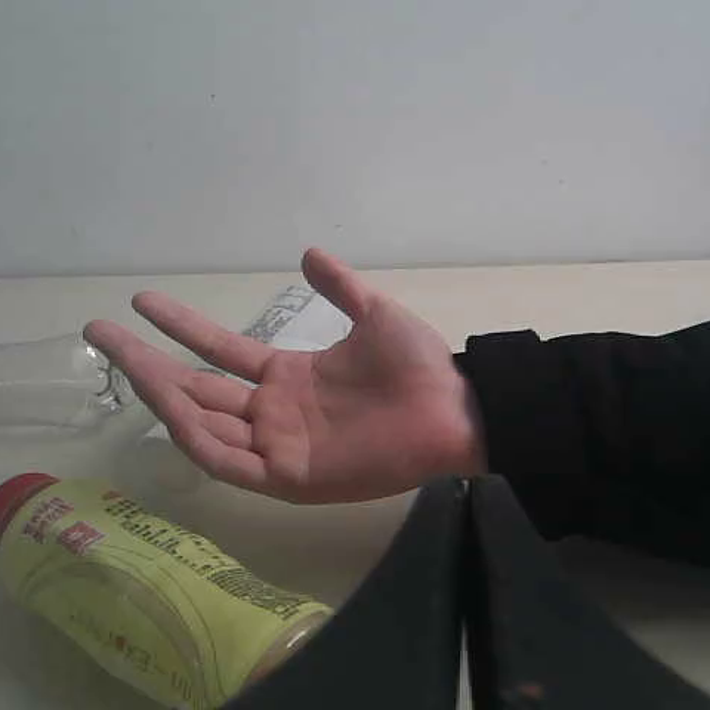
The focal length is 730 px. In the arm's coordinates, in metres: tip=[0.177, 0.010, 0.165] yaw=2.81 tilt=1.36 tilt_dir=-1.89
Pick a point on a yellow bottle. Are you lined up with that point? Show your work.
Yellow bottle: pixel (163, 610)
Going straight down, the gripper lands: below the picture
Offset right in the picture ≈ -0.120 m
Offset up in the picture ≈ 0.095 m
Picture right, in the arm's axes = (cos(yaw), sin(yaw)) = (cos(2.81), sin(2.81)) = (-0.946, 0.326)
Picture up, in the arm's axes = (-sin(yaw), cos(yaw)) = (-0.326, -0.946)
Move = offset right * picture right + offset up * picture up = -0.120 * (-0.946, 0.326) + 0.095 * (-0.326, -0.946) = (0.083, -0.129) m
Target = tip + move = (0.177, 0.010) + (0.083, -0.129) = (0.260, -0.119) m
Distance to move = sqrt(0.083^2 + (-0.129)^2) = 0.153 m
Lined up (within 0.02 m)? 0.153 >= 0.02, so no
